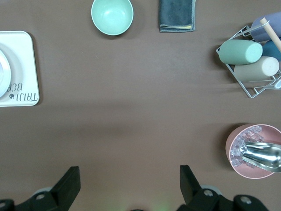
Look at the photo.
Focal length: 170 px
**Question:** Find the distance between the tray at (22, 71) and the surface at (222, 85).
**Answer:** It's about 739 mm.

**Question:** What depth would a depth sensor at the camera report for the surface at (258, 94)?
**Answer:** 630 mm.

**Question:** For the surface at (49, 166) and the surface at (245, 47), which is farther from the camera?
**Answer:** the surface at (49, 166)

